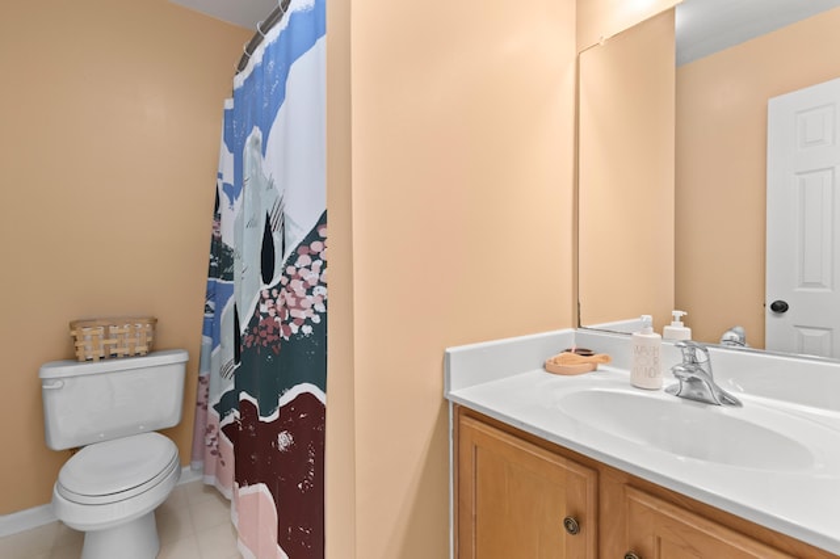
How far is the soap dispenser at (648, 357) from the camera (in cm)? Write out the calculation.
Edge pixels: (645, 315), (646, 390)
Actual span ≈ 20.4 cm
Span in pixels = sqrt((646 - 645)^2 + (390 - 315)^2) = 75 px
Focal length ≈ 400 px
Depth = focal length * actual span / span in pixels = 400 * 20.4 / 75 = 108.8 cm
